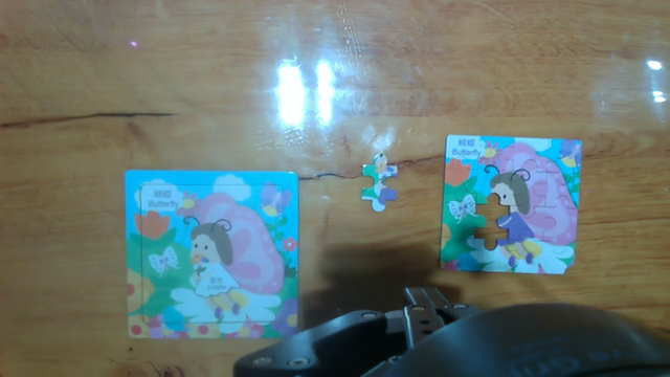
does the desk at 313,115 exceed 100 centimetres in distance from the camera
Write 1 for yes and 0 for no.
0
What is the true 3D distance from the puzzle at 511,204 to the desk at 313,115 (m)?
Just about 0.193 metres.
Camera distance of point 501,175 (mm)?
Looks like 421 millimetres.
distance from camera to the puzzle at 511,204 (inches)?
It's roughly 16.7 inches from the lens.
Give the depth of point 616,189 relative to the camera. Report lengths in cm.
I'd say 42.9 centimetres.
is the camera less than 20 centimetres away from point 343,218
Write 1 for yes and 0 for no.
0
